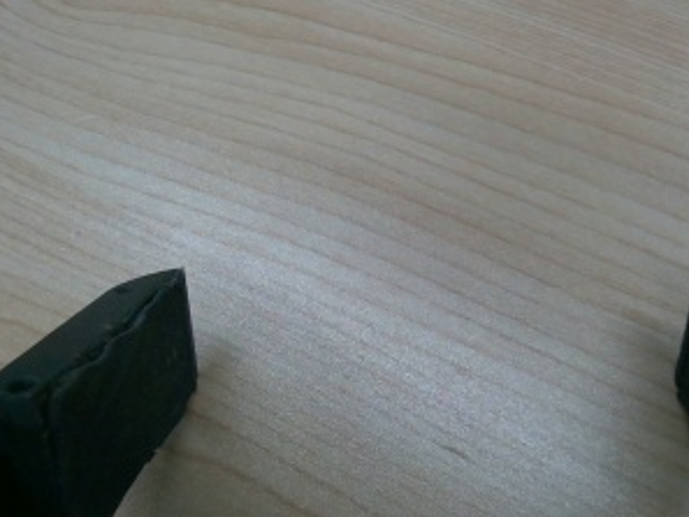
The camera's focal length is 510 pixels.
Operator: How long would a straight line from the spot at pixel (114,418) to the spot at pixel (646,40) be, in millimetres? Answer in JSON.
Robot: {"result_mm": 153}
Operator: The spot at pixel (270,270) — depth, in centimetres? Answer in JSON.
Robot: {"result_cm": 10.9}
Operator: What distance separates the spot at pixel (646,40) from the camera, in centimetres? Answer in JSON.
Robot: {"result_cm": 13.2}
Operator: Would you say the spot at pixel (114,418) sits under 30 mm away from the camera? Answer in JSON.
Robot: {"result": false}
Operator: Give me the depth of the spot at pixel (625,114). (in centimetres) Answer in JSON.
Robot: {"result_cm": 12.1}
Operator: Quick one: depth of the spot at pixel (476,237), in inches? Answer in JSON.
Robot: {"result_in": 4.3}
